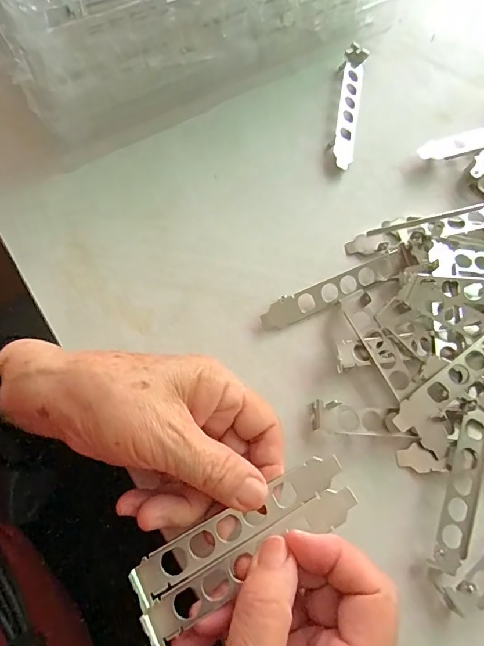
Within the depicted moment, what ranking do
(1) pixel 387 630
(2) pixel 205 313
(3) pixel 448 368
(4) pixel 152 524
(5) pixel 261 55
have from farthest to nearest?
(5) pixel 261 55
(2) pixel 205 313
(3) pixel 448 368
(4) pixel 152 524
(1) pixel 387 630

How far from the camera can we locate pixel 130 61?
30.8 cm

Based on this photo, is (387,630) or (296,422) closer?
(387,630)

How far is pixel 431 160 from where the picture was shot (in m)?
0.352

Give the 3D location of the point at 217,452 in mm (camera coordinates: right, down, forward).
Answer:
(-13, 66, 219)

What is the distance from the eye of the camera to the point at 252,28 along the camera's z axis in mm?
337

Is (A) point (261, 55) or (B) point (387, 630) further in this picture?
(A) point (261, 55)

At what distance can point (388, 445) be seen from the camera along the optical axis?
27.9cm

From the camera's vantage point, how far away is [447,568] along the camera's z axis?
247 mm

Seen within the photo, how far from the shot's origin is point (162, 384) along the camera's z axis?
219 millimetres

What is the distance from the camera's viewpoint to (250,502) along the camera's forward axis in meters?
0.224

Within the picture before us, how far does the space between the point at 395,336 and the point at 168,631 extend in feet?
0.705

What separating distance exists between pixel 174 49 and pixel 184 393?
258mm

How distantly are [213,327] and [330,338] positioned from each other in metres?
0.083

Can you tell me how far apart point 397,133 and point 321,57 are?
0.104 m

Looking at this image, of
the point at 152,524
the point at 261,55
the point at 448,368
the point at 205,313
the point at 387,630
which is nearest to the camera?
the point at 387,630

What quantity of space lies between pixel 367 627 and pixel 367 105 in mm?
373

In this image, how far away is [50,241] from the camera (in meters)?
0.322

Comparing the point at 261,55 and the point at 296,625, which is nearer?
the point at 296,625

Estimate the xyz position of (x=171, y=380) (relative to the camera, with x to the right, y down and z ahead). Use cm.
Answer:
(-3.7, 3.0, 22.2)

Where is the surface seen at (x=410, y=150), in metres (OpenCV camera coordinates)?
(0.143, -0.146, 0.364)

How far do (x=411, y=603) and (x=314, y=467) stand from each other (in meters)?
0.103

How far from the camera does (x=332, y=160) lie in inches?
13.83
